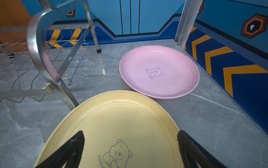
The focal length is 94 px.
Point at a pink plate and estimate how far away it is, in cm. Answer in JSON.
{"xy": [159, 73], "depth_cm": 26.3}
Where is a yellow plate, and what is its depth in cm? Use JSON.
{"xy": [115, 116], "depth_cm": 17.8}
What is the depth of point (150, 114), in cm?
16.9
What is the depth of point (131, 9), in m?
0.360
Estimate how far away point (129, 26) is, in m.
0.399
